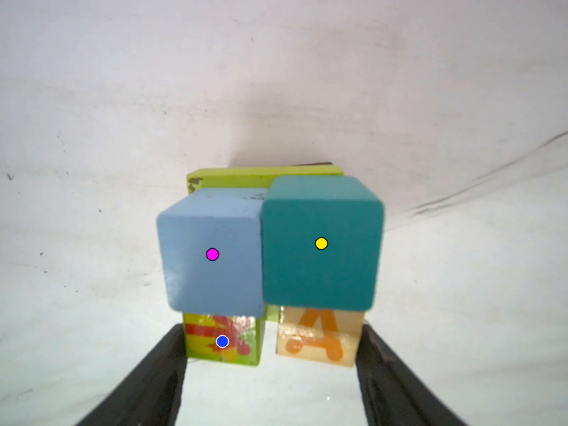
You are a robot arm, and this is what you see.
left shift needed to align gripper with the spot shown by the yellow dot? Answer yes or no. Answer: no
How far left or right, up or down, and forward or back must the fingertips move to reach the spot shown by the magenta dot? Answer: 1.5 centimeters left, 4.6 centimeters up, 0.9 centimeters back
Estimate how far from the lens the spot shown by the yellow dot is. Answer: ~6.1 centimeters
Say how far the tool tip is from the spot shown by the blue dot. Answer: ~1.8 centimeters
